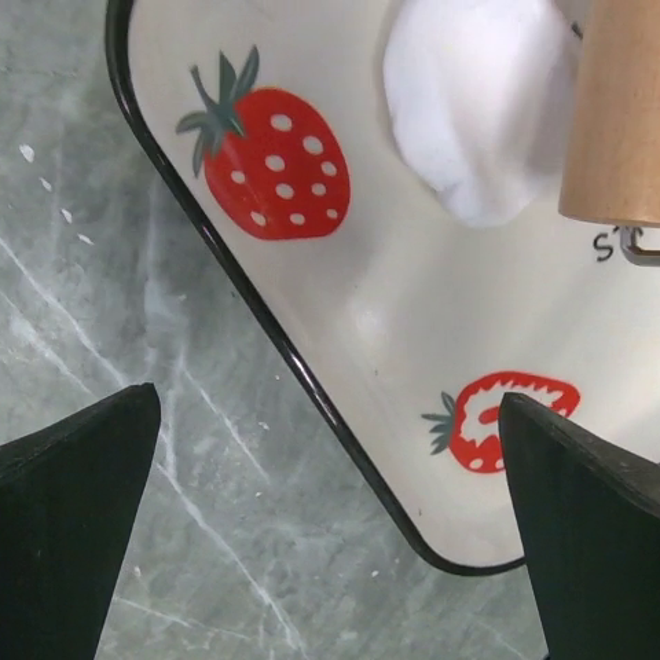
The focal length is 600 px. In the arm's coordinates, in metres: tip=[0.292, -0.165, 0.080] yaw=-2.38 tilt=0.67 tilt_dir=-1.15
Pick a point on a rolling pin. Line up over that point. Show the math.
Rolling pin: pixel (655, 55)
Spot straight below the gripper: (288, 334)
Error right in the picture ≈ 0.084 m
Error up in the picture ≈ 0.085 m
Picture right, in the arm's axes = (cos(yaw), sin(yaw)) = (cos(-2.38), sin(-2.38)) = (-0.724, -0.690)
Picture up, in the arm's axes = (-sin(yaw), cos(yaw)) = (0.690, -0.724)
Move = error right × picture right + error up × picture up = 0.084 × (-0.724, -0.690) + 0.085 × (0.690, -0.724) = (-0.002, -0.119) m
Target = tip + move = (0.292, -0.165) + (-0.002, -0.119) = (0.290, -0.284) m
Distance to move = √((-0.002)² + (-0.119)²) = 0.119 m
Lined up already (within 0.02 m)? 0.119 ≥ 0.02, so no
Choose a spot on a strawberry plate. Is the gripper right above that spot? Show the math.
Strawberry plate: pixel (428, 315)
Spot straight below the gripper: (288, 334)
Error right in the picture ≈ 0.052 m
Error up in the picture ≈ 0.004 m
Picture right, in the arm's axes = (cos(yaw), sin(yaw)) = (cos(-2.38), sin(-2.38)) = (-0.724, -0.690)
Picture up, in the arm's axes = (-sin(yaw), cos(yaw)) = (0.690, -0.724)
Move = error right × picture right + error up × picture up = 0.052 × (-0.724, -0.690) + 0.004 × (0.690, -0.724) = (-0.035, -0.039) m
Target = tip + move = (0.292, -0.165) + (-0.035, -0.039) = (0.257, -0.204) m
Distance to move = √((-0.035)² + (-0.039)²) = 0.052 m
Lined up (within 0.02 m)? 0.052 ≥ 0.02, so no
